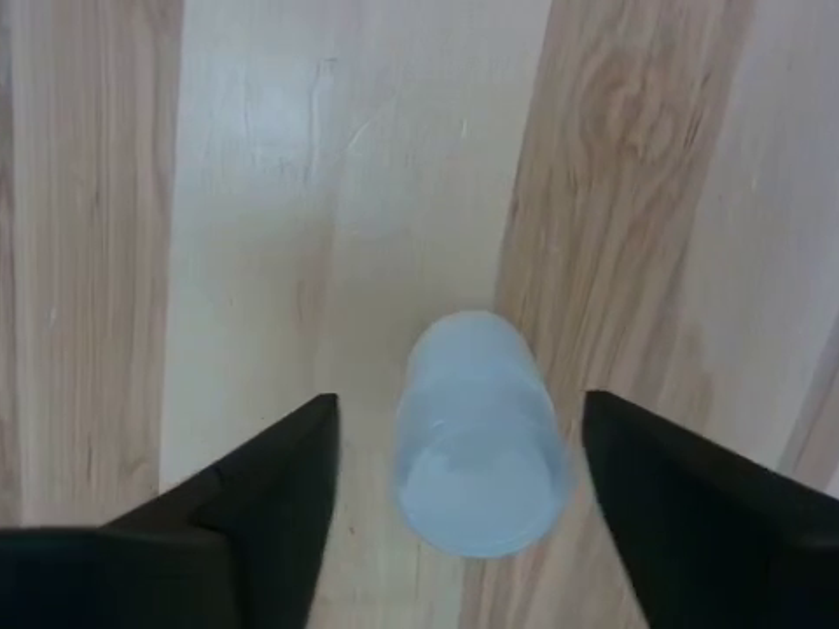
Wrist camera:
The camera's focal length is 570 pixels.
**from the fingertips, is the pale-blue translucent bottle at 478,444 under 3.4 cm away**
Yes.

